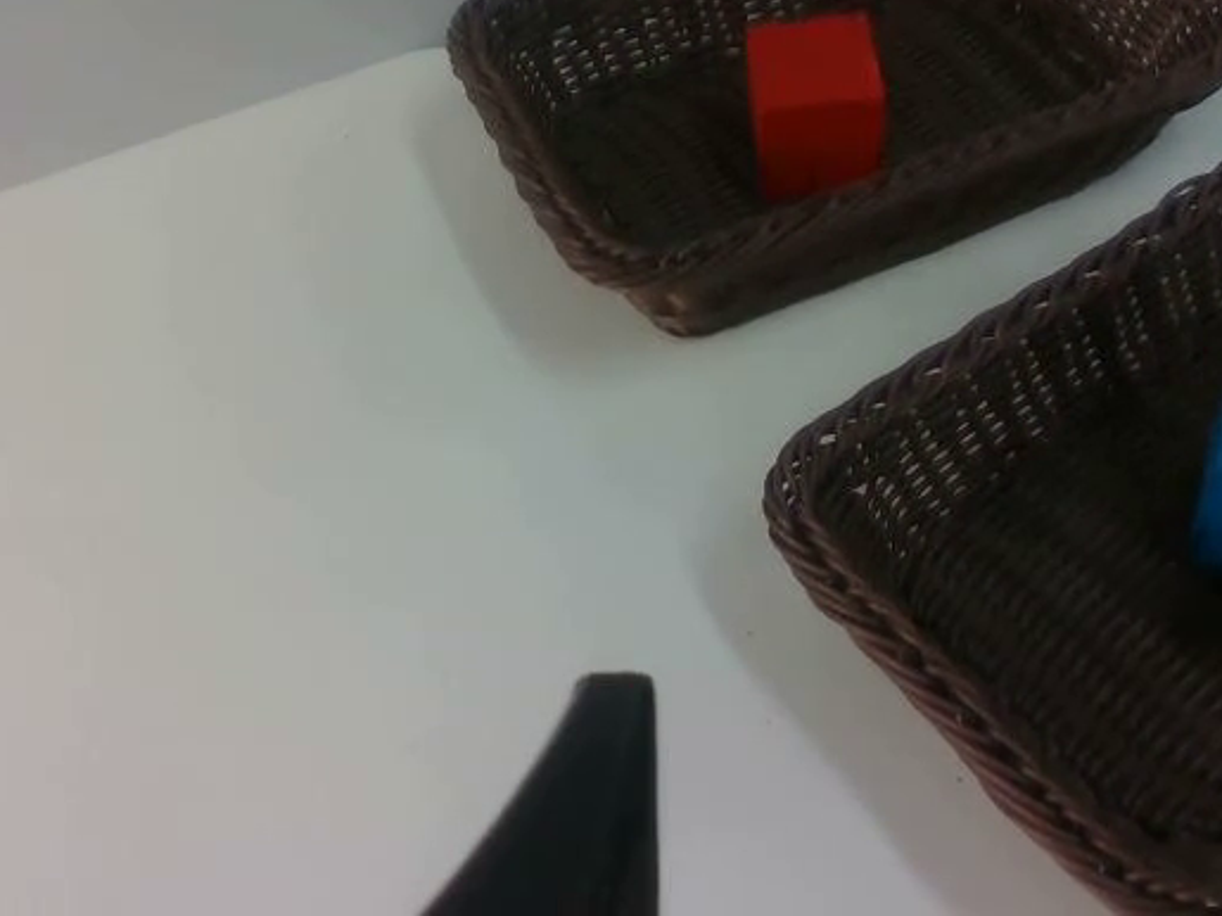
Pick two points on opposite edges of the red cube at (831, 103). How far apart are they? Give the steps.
True size ≈ 5.0 cm
Edges: (754, 114), (883, 97)
Size in pixels = √((883 - 754)² + (114 - 97)²) = 130 px
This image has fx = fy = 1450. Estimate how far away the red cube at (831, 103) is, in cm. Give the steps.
Depth = focal length · true size / size in pixels = 1450 · 5.0 / 130 = 55.8 cm
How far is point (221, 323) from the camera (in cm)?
60.2
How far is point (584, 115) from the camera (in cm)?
63.9
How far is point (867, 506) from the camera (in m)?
0.479
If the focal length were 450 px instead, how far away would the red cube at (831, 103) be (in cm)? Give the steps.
Depth = focal length · true size / size in pixels = 450 · 5.0 / 130 = 17.3 cm
